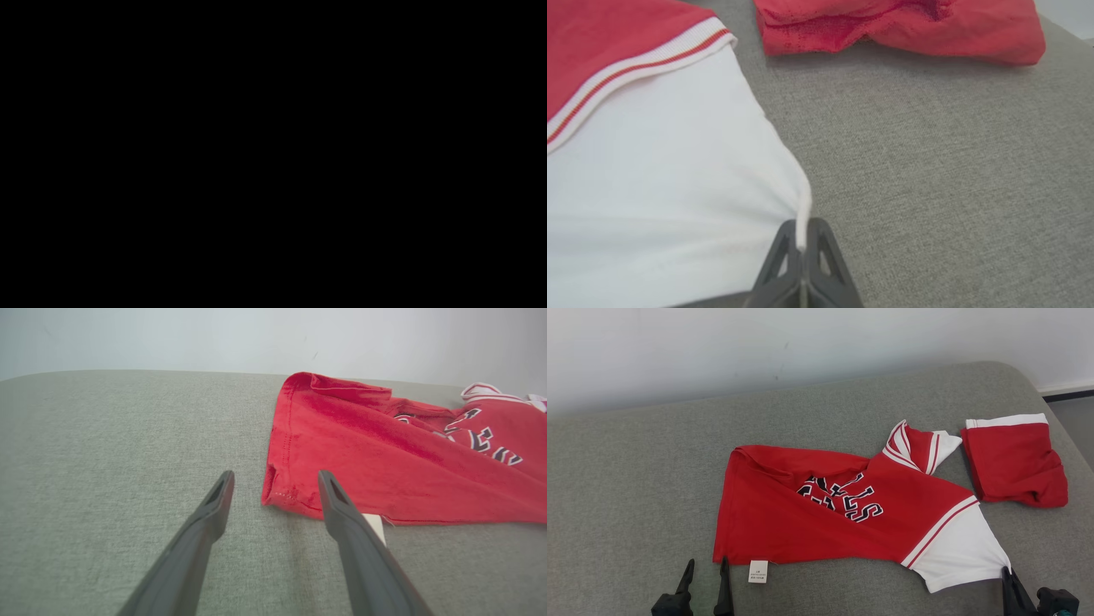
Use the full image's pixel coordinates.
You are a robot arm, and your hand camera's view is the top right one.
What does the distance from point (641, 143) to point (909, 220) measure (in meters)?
0.112

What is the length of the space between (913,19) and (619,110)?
0.140 meters

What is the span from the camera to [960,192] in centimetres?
14.6

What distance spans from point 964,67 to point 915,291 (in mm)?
138

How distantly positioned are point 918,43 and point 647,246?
0.152 m

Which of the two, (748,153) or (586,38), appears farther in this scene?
(586,38)

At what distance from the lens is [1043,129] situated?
175 mm

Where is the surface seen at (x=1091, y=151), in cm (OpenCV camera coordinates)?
(12.6, -0.1, 16.6)

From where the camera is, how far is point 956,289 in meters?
0.118

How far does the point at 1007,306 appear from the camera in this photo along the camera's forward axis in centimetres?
11.4

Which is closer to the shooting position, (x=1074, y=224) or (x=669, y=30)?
(x=1074, y=224)

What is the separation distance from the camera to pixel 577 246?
118mm

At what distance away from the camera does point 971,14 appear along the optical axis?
0.585 feet

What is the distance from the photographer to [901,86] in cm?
19.2

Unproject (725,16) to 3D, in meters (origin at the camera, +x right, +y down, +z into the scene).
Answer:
(-0.060, -0.085, 0.241)

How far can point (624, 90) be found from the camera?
0.163 meters

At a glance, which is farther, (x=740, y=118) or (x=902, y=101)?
(x=902, y=101)
